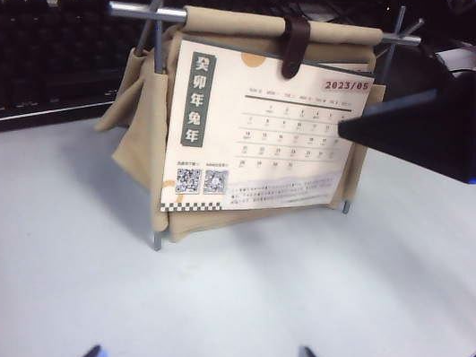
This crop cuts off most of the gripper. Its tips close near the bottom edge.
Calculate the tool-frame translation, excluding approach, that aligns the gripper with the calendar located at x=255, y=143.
Move 18 mm to the right and 29 mm down.
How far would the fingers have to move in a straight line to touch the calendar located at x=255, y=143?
It measures 200 mm.
